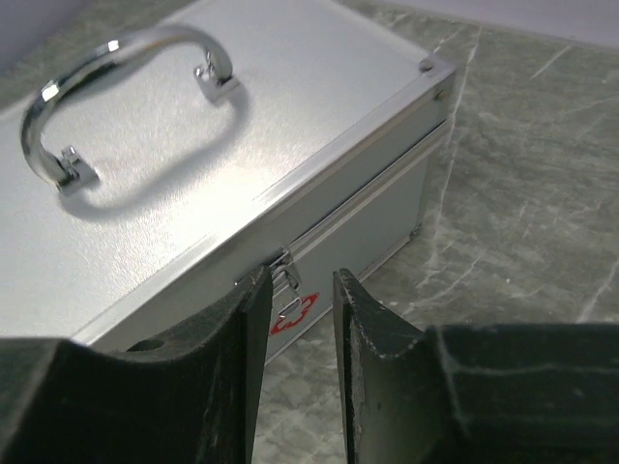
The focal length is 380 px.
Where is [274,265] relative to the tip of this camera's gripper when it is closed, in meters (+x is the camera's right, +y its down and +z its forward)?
(-0.016, 0.000, 0.024)

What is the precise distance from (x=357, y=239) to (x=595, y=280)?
191 mm

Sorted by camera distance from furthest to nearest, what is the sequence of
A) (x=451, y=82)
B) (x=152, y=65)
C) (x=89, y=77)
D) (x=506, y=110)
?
(x=506, y=110), (x=152, y=65), (x=451, y=82), (x=89, y=77)

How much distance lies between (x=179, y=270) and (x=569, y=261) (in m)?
0.28

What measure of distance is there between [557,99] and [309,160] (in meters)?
0.33

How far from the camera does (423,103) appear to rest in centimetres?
17.6

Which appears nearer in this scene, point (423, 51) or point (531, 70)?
point (423, 51)

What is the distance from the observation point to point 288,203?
15.6cm

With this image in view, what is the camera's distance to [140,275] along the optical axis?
145mm

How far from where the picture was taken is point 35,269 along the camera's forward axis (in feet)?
0.50

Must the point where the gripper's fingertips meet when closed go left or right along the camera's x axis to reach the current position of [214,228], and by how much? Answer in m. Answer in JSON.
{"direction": "left", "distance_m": 0.038}

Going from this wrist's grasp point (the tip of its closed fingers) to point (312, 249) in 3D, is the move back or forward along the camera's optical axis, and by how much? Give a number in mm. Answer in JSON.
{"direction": "forward", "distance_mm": 45}

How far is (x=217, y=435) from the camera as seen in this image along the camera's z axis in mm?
70

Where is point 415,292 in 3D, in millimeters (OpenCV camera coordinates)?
(75, 48, 290)

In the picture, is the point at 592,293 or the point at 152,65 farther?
the point at 592,293

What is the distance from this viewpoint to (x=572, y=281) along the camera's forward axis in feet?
0.92

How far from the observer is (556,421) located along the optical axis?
1.13 inches

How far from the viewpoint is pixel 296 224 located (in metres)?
0.17

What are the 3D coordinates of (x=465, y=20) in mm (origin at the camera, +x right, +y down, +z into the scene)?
(172, -241, 436)

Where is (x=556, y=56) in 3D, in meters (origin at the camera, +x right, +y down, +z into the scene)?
(0.249, -0.179, 0.390)

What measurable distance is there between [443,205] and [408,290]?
0.08 m

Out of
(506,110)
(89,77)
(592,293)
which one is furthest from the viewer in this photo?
(506,110)

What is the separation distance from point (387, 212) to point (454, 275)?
100 millimetres

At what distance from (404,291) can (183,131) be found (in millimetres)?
196

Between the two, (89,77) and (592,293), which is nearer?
(89,77)

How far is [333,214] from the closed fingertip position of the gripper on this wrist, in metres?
0.04

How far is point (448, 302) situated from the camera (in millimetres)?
283
